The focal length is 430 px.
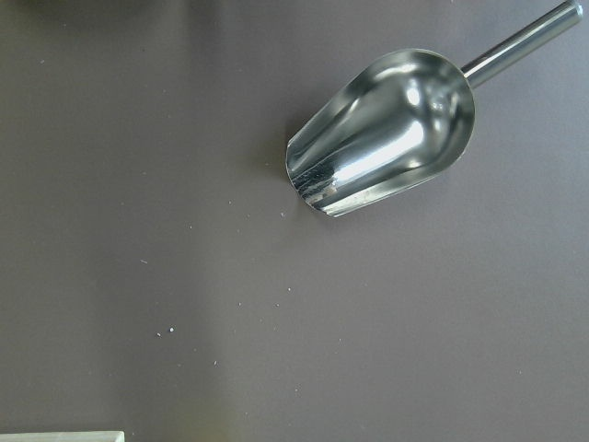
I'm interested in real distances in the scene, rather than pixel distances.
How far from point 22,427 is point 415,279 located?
0.35 meters

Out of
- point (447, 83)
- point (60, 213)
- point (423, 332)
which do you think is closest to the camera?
point (447, 83)

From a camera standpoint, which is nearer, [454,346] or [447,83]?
[447,83]

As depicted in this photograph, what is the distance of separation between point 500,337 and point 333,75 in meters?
0.27

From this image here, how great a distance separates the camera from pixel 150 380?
1.162 ft

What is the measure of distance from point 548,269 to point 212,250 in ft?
0.96

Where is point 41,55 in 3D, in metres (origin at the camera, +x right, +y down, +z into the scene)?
(-0.199, -0.129, 0.333)

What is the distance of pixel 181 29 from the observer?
33.9 centimetres

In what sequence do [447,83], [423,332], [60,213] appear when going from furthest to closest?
[423,332] > [60,213] > [447,83]

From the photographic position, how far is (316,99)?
35.0 cm

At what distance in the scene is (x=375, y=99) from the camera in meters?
0.32

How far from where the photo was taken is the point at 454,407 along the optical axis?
1.229 ft

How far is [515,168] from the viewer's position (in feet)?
1.20

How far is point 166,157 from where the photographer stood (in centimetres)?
34.4

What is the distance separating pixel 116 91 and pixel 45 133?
0.07m

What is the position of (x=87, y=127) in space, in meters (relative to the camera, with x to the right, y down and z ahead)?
(-0.165, -0.073, 0.339)

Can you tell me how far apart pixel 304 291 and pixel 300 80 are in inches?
6.88

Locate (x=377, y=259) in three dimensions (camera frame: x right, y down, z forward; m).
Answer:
(0.070, 0.034, 0.362)

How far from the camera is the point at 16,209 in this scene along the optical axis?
338 millimetres

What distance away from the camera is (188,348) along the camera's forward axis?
35.5cm

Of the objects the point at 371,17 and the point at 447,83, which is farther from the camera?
the point at 371,17

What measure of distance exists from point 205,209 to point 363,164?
132 millimetres

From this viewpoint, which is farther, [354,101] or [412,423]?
[412,423]
